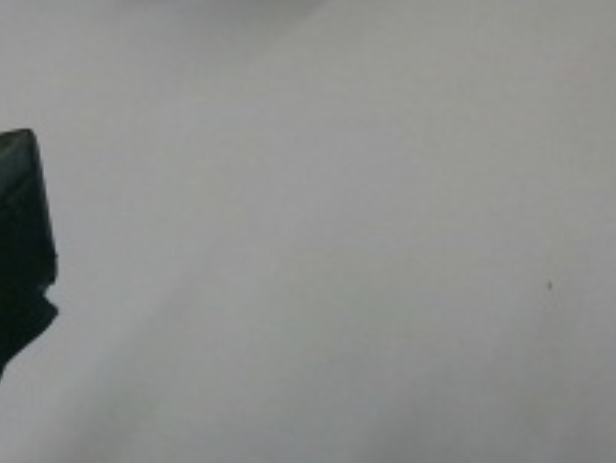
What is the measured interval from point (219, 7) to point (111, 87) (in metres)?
0.07

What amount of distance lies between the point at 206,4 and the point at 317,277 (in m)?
0.17

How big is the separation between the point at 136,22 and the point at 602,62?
7.48 inches

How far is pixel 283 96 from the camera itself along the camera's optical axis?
0.23 metres

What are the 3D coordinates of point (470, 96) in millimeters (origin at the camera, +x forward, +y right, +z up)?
(221, 55, 46)

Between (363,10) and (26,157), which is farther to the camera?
(363,10)

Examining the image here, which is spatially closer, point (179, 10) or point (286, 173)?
point (286, 173)

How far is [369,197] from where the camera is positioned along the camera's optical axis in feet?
0.64

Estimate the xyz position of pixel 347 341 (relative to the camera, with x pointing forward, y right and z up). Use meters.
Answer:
(0.162, 0.009, -0.026)

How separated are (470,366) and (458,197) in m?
0.06

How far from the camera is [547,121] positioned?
0.21m

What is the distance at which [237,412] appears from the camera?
0.502ft

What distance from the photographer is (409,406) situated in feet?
0.49

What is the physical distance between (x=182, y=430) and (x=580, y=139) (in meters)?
0.14

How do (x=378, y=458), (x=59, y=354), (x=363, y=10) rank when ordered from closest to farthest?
1. (x=378, y=458)
2. (x=59, y=354)
3. (x=363, y=10)

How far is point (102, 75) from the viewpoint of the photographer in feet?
0.86

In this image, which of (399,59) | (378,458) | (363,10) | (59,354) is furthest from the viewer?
(363,10)

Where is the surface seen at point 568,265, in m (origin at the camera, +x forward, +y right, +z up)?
(0.169, 0.066, -0.008)

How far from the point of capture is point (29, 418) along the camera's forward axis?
0.522 ft

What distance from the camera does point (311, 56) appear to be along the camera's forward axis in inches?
9.87

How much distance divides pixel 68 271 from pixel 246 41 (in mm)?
122

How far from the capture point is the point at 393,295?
169 millimetres
